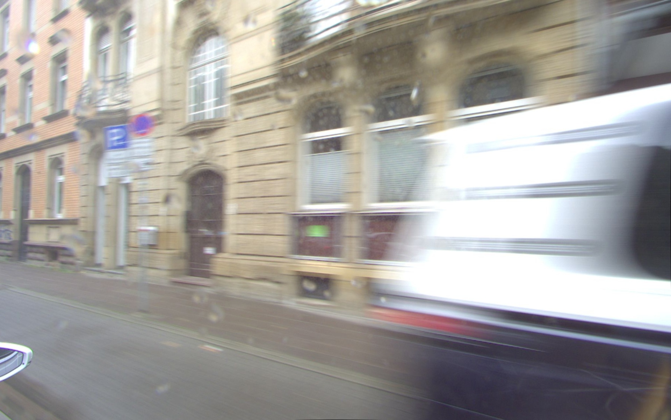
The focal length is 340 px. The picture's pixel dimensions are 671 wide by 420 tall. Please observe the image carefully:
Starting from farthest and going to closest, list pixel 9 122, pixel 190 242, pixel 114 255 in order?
pixel 9 122 → pixel 114 255 → pixel 190 242

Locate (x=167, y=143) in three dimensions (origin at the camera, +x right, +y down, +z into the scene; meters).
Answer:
(-4.13, -1.72, 8.42)

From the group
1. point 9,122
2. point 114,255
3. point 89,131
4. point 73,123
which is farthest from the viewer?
point 9,122

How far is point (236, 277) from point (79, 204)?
7.34 m

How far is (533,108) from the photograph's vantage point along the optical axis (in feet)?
3.43

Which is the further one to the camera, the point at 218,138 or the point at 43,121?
the point at 43,121

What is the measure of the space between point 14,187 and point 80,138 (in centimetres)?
570

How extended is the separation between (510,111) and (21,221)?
18137mm

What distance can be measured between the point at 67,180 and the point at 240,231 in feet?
27.2

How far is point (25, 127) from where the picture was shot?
517 inches

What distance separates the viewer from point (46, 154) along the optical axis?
40.1 ft

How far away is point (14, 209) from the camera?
537 inches

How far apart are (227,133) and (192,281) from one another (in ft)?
10.7

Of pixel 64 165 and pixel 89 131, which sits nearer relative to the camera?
pixel 89 131

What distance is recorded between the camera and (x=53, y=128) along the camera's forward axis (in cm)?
1205

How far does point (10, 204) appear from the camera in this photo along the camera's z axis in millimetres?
13894

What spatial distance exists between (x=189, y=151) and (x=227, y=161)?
4.44ft

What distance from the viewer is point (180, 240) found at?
8.37 m

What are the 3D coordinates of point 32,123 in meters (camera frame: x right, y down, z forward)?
(-11.22, -3.31, 12.70)

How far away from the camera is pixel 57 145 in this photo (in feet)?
38.8

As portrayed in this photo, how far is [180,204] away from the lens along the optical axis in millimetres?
8411

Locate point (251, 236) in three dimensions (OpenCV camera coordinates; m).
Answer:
(-1.68, 0.37, 6.86)

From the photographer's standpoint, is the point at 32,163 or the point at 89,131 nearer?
the point at 89,131
